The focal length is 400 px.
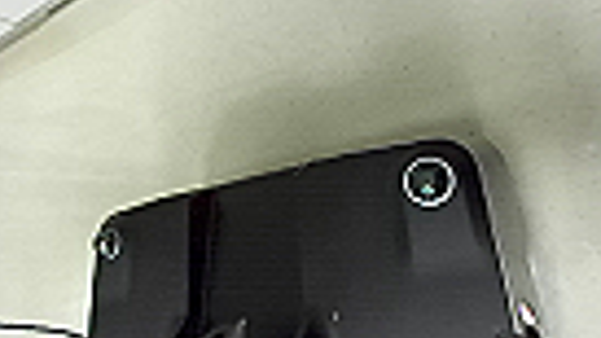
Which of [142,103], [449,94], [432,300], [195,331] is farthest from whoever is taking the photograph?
[142,103]

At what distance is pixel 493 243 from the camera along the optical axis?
0.390m

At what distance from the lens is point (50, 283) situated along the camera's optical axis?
1222mm

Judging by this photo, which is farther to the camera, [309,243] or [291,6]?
[291,6]

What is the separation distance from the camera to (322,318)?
0.457 metres

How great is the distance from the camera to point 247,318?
21.67 inches

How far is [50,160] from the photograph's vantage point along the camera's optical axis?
1.284 meters

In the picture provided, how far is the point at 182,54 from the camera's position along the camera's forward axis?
1.040 m

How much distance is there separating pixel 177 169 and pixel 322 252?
2.080ft

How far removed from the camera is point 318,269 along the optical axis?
473 mm

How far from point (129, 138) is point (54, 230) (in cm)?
40.8

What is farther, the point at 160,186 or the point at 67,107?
the point at 67,107

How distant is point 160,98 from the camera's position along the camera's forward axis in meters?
1.062

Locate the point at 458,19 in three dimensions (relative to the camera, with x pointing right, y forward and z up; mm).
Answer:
(288, 707, 273)

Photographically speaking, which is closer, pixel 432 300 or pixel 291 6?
pixel 432 300

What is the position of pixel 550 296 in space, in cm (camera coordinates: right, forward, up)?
(37.9, 58.9, -19.3)

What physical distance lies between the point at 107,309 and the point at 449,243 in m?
0.554

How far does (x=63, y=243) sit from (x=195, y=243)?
81.7cm

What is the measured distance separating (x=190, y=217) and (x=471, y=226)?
0.404 m

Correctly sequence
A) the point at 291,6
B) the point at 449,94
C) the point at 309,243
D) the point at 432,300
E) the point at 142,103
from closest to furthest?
the point at 432,300
the point at 309,243
the point at 449,94
the point at 291,6
the point at 142,103

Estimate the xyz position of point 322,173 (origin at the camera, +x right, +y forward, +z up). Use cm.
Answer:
(2.8, 49.7, -0.5)

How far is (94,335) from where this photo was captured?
0.662 m

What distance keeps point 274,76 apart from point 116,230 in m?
0.452
